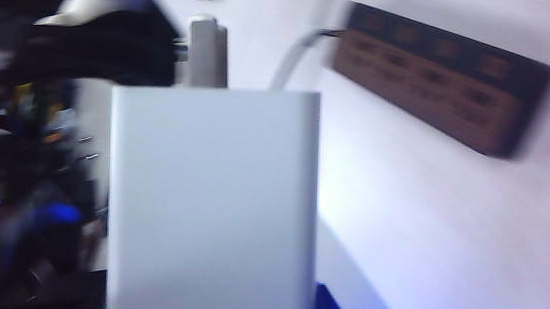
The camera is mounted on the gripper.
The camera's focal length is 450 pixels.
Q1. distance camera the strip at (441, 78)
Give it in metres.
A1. Approx. 0.346 metres.

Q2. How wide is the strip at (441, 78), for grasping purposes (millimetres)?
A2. Approx. 69 millimetres.

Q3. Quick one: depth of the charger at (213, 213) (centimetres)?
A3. Approx. 9.5 centimetres.

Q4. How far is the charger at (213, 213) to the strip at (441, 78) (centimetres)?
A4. Approx. 29.6 centimetres.

